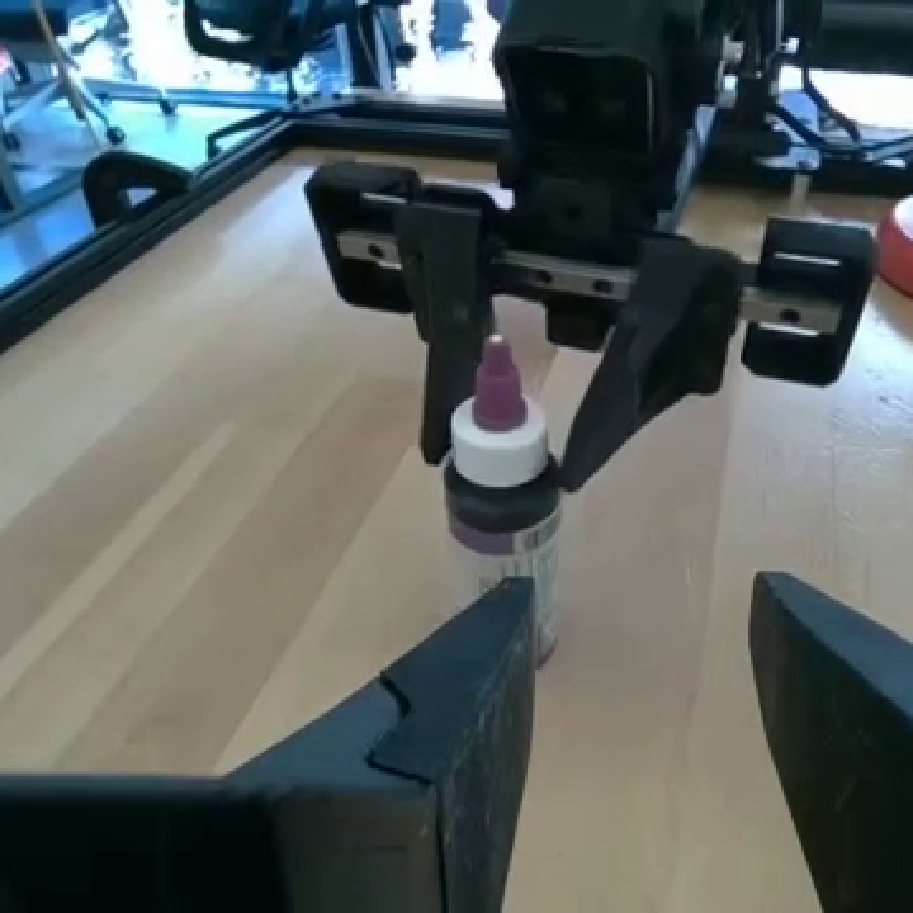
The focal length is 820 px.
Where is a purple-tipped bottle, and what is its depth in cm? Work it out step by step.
Pixel: (500, 472)
Edges: (447, 498), (559, 498)
Size in the image = 559 - 447 = 112 px
Actual size ≈ 3.1 cm
Depth = focal length · actual size / size in the image = 820 · 3.1 / 112 = 22.7 cm
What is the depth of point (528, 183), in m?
0.264
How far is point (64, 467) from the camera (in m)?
0.362
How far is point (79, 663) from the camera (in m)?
0.279
